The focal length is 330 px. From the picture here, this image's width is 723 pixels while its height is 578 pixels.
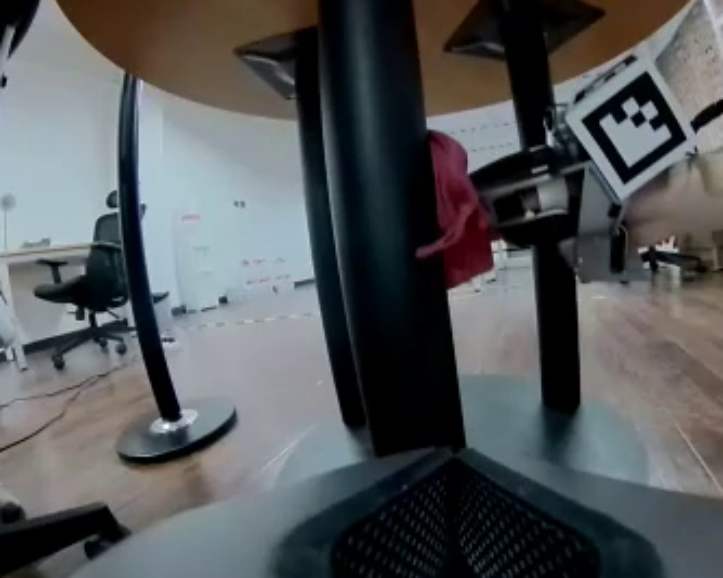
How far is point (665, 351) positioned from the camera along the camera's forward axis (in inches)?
22.96

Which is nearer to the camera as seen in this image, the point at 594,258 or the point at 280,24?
the point at 594,258

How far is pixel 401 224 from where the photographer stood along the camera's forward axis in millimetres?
205

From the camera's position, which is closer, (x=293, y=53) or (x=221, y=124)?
(x=293, y=53)

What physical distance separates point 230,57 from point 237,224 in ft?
13.491

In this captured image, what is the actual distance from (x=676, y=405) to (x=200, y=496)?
2.695 feet

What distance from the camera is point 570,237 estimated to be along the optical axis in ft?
0.689

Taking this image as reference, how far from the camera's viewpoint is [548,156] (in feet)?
0.621

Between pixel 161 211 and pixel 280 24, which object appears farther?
pixel 161 211

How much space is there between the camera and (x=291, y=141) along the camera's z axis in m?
5.043

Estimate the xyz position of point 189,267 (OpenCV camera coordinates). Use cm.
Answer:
(-201.6, -24.7, 380.8)

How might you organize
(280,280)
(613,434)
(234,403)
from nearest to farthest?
1. (613,434)
2. (234,403)
3. (280,280)

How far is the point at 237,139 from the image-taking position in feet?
14.338

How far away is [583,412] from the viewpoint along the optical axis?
0.468m

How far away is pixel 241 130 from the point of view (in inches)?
173.82

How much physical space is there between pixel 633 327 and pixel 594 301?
48.4cm

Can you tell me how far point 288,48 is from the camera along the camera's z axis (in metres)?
0.535

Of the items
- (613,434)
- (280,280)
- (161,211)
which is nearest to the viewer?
(613,434)

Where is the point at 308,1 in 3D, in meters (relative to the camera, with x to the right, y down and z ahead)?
(-0.105, -0.430, 0.414)

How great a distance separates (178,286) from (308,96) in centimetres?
379.1

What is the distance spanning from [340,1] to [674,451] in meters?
0.637

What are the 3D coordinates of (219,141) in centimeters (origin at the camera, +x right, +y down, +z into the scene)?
(-194.2, -191.1, 418.7)

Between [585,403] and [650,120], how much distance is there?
0.543m
